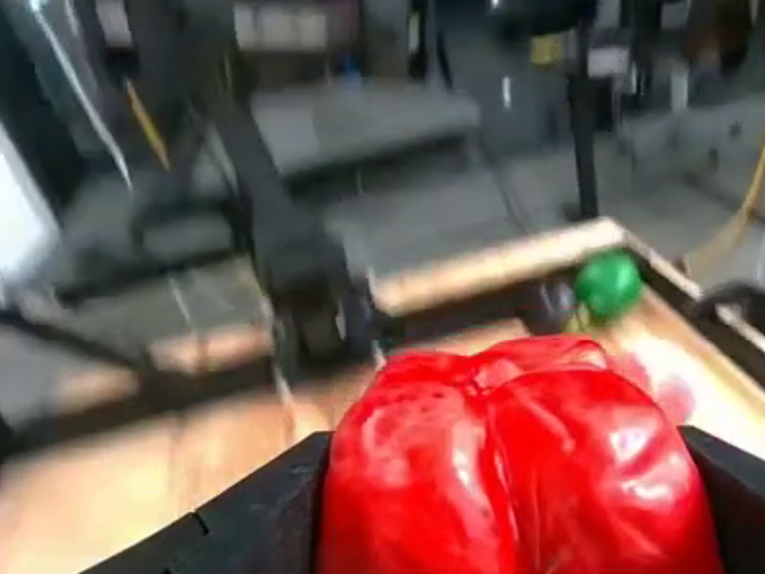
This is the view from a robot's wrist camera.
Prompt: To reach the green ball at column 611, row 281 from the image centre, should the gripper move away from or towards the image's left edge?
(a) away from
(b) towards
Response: a

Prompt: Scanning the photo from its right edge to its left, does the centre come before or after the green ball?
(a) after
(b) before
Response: a

